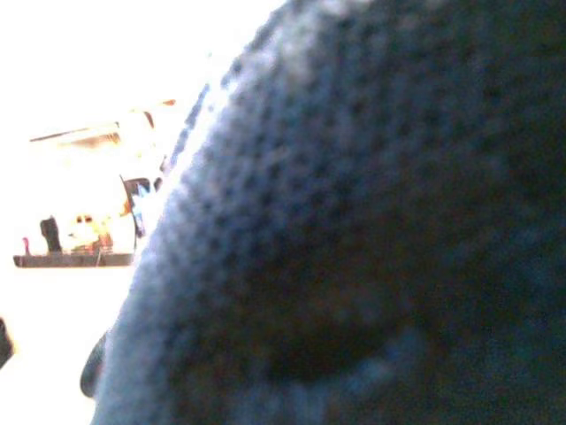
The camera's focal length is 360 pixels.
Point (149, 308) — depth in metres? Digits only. 0.068
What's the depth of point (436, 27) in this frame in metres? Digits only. 0.069
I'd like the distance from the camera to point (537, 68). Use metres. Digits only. 0.064
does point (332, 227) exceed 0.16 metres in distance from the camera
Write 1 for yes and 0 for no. 0
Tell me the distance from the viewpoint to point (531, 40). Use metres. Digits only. 0.066
